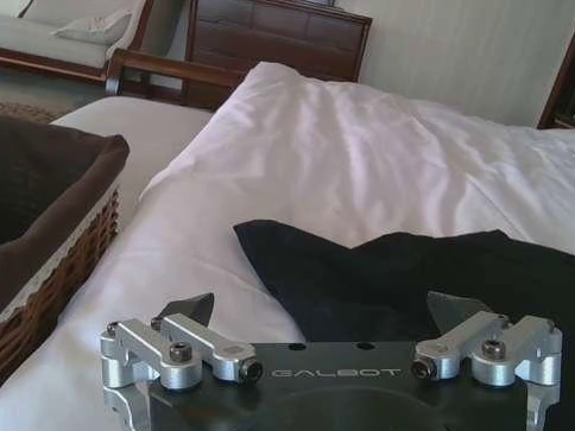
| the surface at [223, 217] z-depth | 439 mm |
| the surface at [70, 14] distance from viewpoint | 3135 mm |
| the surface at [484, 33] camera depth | 3344 mm |
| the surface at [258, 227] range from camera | 400 mm |
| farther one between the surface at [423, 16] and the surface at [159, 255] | The surface at [423, 16] |
